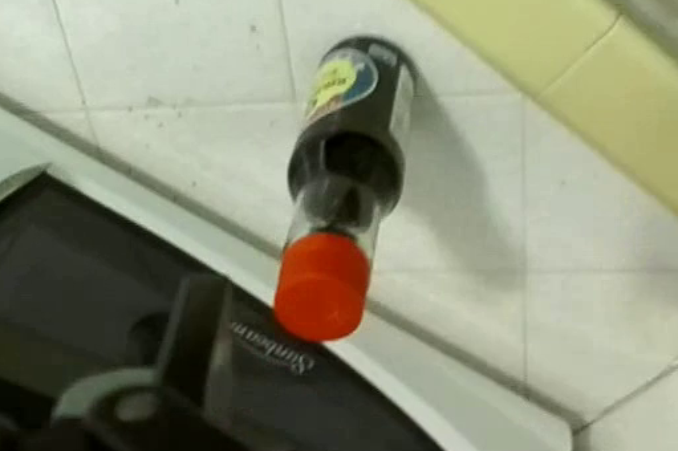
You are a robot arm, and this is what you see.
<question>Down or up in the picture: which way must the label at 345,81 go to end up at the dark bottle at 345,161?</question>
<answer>down</answer>
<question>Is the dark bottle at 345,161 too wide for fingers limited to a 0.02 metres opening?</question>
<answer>yes</answer>
